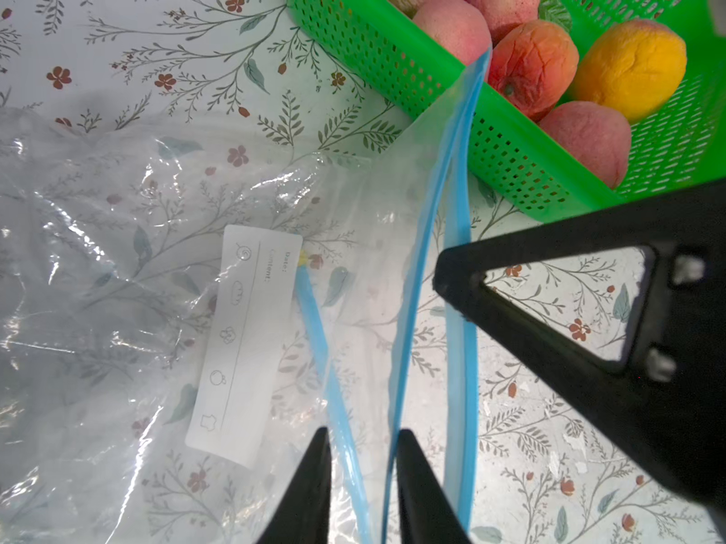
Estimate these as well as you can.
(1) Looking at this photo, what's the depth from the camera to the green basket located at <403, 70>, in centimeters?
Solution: around 21.3 centimeters
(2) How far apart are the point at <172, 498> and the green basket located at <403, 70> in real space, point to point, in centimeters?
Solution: around 31.2 centimeters
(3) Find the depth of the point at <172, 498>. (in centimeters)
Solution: around 20.2 centimeters
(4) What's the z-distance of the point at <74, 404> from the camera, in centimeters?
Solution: around 20.2 centimeters
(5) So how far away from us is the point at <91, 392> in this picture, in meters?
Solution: around 0.205 meters
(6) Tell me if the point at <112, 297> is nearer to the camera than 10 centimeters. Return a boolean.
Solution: false
